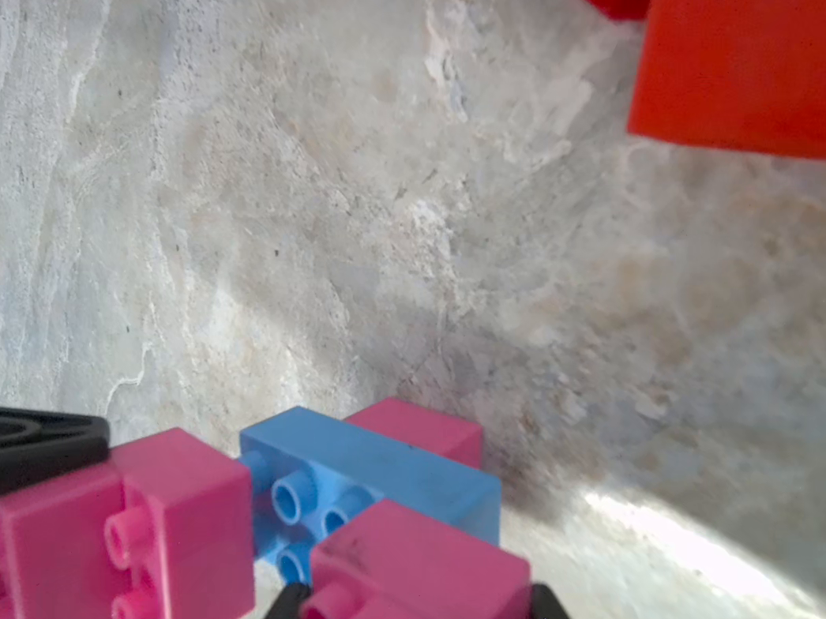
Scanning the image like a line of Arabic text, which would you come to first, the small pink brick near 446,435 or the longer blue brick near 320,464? the small pink brick
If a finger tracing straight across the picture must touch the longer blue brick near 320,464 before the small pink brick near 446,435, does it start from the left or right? left
